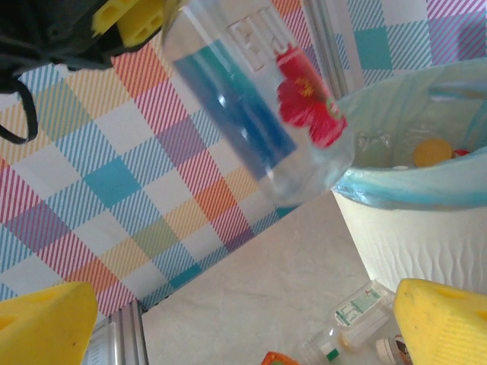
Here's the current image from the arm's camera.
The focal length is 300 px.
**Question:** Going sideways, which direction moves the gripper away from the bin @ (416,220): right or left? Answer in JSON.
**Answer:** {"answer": "left"}

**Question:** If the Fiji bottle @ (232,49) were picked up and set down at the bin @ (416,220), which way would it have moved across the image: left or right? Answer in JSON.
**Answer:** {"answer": "right"}

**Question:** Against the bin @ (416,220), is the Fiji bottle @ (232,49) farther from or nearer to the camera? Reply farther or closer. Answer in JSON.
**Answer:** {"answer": "closer"}

